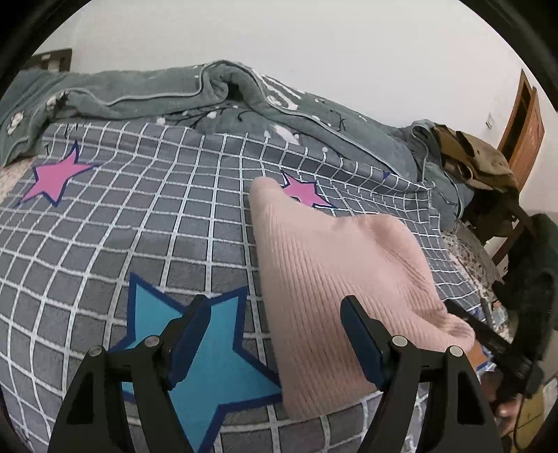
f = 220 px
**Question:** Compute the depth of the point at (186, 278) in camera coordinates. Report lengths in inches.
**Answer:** The depth is 7.4in.

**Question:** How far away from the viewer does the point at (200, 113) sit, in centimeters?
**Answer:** The camera is 36.7cm from the point at (200, 113).

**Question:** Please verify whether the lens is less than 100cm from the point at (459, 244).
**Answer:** Yes

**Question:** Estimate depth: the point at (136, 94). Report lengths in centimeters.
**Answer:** About 30.1cm.

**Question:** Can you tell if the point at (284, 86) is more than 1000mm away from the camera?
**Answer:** No

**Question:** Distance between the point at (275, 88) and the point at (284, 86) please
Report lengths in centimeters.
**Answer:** approx 3.7cm

